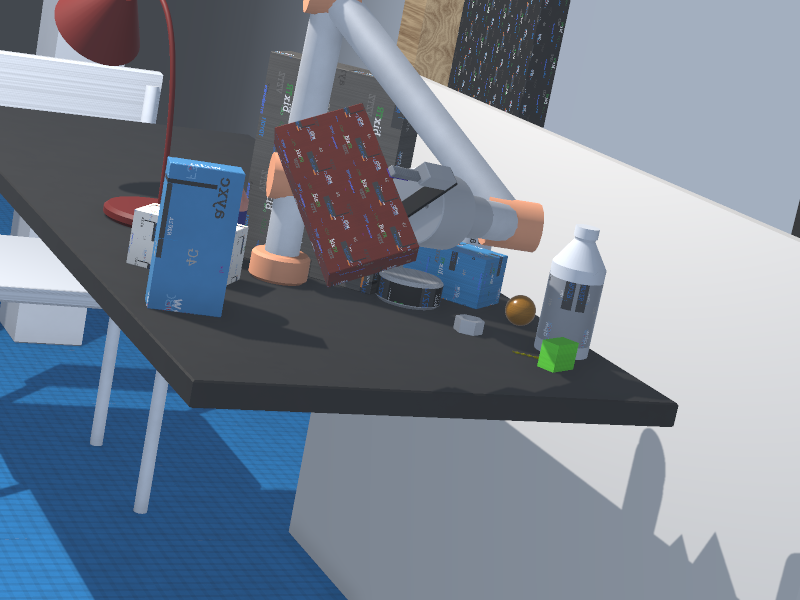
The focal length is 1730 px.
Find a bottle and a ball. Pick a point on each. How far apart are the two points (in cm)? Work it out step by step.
Bottle: pixel (573, 292), depth ≈ 209.7 cm
Ball: pixel (520, 310), depth ≈ 221.2 cm
Gap across the image ≈ 6.0 cm
Depth gap = 221.2 - 209.7 = 11.5 cm
Straight-line distance = √(gap across the image² + depth gap²) = √(6.0² + 11.5²) = 13.0 cm
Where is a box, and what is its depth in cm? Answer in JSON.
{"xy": [464, 273], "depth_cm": 227.8}
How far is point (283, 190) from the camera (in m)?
2.179
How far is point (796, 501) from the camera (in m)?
2.185
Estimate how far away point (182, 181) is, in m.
1.945
